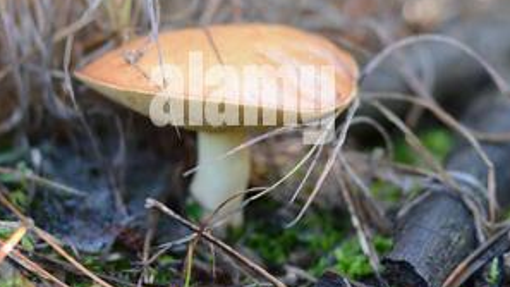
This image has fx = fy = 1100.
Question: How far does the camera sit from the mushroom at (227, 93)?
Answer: About 0.297 m

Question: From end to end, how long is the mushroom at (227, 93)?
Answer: About 0.078 m

